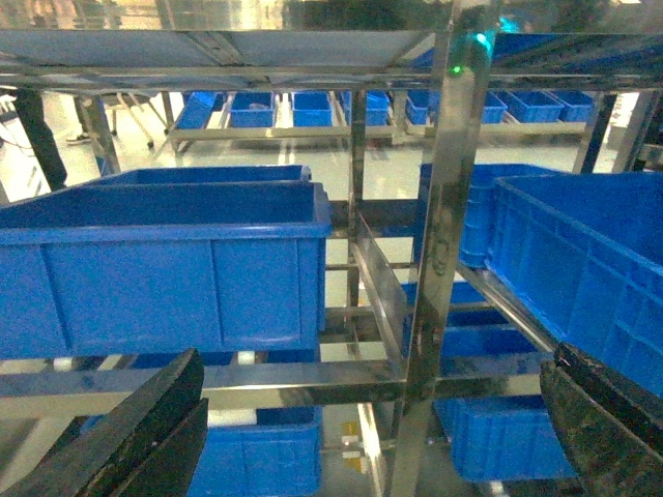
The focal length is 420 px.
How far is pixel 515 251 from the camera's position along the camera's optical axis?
0.674m

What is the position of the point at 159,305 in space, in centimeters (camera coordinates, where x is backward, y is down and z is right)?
(-51.2, 5.7, -22.3)

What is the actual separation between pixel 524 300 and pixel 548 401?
1.922 ft

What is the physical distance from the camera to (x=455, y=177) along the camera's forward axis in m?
0.367

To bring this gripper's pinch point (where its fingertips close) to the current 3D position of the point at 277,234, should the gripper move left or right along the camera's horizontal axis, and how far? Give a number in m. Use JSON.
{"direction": "left", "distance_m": 0.081}

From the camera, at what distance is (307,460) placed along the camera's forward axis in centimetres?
77.5

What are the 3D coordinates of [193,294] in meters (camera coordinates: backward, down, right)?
(-0.509, 0.043, -0.180)

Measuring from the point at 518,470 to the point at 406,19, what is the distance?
0.854 metres

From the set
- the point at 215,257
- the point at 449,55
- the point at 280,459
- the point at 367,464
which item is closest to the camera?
the point at 449,55

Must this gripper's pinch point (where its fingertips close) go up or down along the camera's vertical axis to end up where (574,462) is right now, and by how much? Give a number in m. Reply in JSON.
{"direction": "down", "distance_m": 0.021}

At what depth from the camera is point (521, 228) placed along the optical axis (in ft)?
2.133

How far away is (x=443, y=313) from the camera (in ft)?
1.434

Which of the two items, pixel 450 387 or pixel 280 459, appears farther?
pixel 280 459

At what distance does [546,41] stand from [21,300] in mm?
657

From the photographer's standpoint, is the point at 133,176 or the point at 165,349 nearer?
the point at 165,349

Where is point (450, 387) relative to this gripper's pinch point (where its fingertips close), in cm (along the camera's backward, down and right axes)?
(-41.2, 13.5, 12.4)

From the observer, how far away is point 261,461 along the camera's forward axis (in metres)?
0.767

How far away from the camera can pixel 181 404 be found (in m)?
0.088

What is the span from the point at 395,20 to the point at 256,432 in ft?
2.210

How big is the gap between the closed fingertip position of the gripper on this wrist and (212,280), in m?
0.429

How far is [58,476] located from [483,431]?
0.828 meters

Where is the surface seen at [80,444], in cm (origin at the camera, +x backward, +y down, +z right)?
(-7.0, 3.1, -4.4)

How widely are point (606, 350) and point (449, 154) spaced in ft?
0.984

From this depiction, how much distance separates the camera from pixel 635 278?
1.362ft

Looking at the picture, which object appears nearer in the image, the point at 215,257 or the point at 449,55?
the point at 449,55

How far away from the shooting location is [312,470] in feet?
2.579

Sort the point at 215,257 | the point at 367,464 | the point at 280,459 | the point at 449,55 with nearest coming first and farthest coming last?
the point at 449,55, the point at 215,257, the point at 280,459, the point at 367,464
